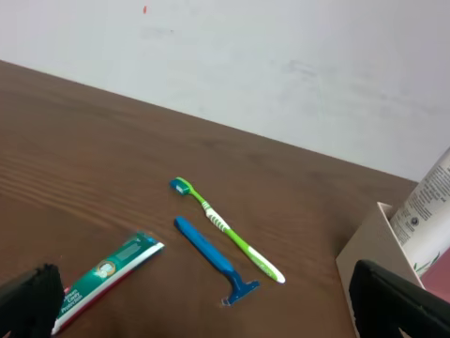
Query: Panning a tight window horizontally from the teal toothpaste tube toward the long blue handle: is that a pan to the left or right?
Result: right
Query: Would pulling the teal toothpaste tube to the left bring it closer to the centre of the photo?
Result: no
